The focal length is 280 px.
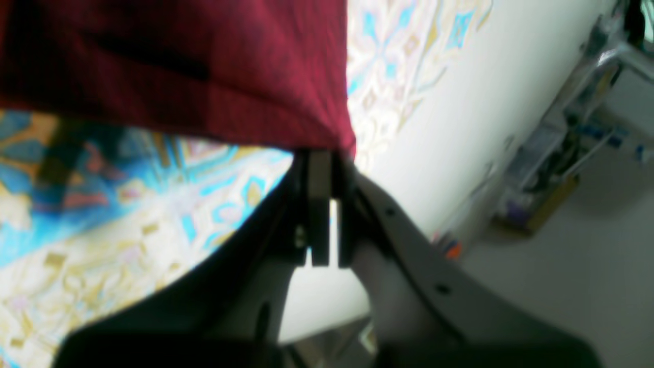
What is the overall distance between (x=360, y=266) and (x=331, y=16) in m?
0.101

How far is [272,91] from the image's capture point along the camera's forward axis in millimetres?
115

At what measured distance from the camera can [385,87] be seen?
19.2cm

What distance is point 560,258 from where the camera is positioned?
102.2 cm

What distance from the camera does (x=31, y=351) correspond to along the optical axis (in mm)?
124

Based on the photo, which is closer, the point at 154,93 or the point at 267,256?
the point at 267,256

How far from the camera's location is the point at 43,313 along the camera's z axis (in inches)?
4.67

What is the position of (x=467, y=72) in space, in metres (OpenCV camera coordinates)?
(0.136, -0.108, 0.269)

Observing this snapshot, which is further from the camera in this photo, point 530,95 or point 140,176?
point 530,95

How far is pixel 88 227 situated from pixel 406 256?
0.123 metres

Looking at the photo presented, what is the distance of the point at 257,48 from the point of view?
105 mm

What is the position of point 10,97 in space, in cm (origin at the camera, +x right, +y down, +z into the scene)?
(-8.9, -2.5, 7.7)

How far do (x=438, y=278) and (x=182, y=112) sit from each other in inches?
3.96

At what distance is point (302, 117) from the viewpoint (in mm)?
124

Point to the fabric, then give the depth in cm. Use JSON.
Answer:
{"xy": [204, 66], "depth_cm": 10.1}

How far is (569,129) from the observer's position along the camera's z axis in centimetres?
72.1

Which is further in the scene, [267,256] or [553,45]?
[553,45]

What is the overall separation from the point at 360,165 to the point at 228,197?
0.113 m
